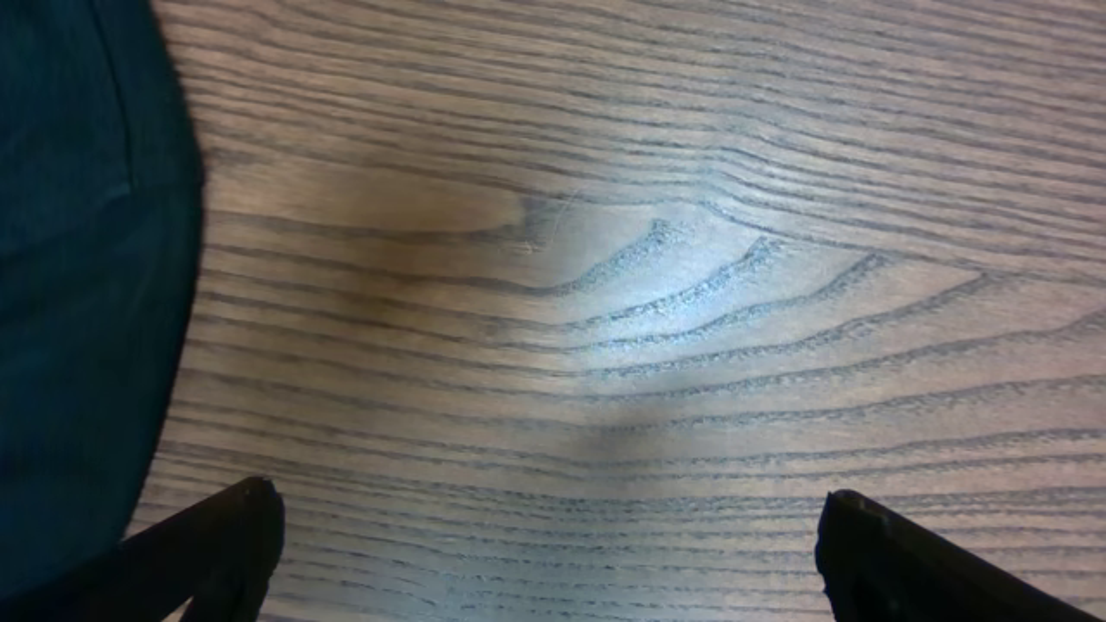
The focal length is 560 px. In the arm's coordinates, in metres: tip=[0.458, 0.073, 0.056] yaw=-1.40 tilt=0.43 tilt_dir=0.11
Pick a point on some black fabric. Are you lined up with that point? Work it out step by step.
Black fabric: pixel (97, 145)
Going straight down, the gripper lands at: (544, 428)
Offset right in the picture ≈ -0.114 m
Offset up in the picture ≈ 0.074 m
Picture right, in the arm's axes = (cos(yaw), sin(yaw)) = (cos(-1.40), sin(-1.40)) = (0.170, -0.985)
Picture up, in the arm's axes = (-sin(yaw), cos(yaw)) = (0.985, 0.170)
Move = offset right × picture right + offset up × picture up = -0.114 × (0.170, -0.985) + 0.074 × (0.985, 0.170) = (0.054, 0.125) m
New position = tip + move = (0.458, 0.073) + (0.054, 0.125) = (0.512, 0.198) m
Length of the move = √(0.054² + 0.125²) = 0.136 m
Lined up (within 0.02 m)? 0.136 ≥ 0.02, so no
